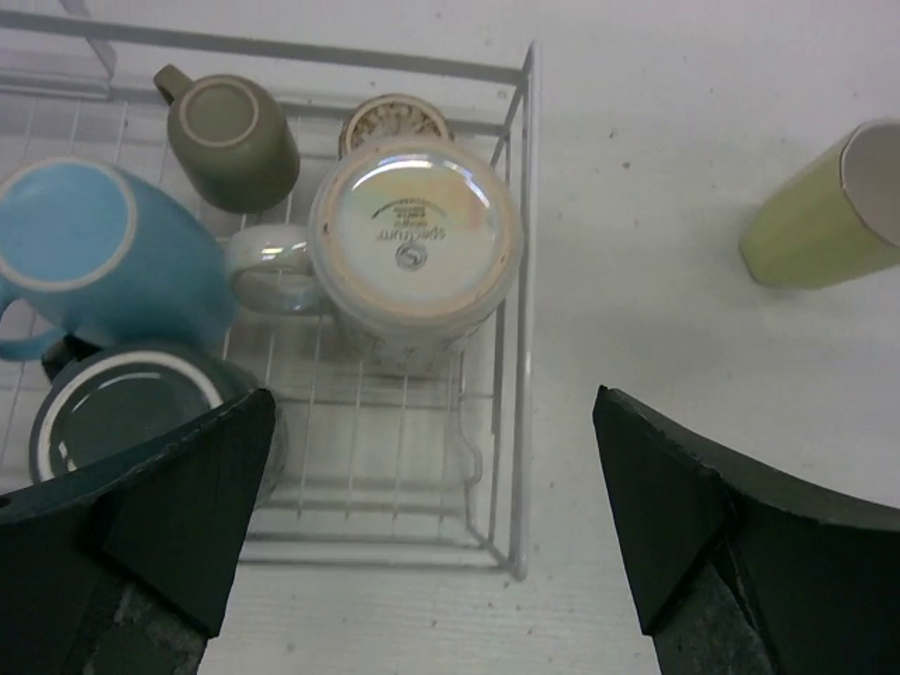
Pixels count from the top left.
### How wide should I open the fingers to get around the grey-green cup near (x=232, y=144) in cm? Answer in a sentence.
The real width of the grey-green cup near (x=232, y=144) is roughly 5.9 cm.

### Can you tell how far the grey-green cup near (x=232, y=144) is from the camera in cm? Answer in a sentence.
The camera is separated from the grey-green cup near (x=232, y=144) by 27.8 cm.

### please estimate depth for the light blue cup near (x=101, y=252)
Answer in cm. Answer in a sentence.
The light blue cup near (x=101, y=252) has a depth from the camera of 21.1 cm.

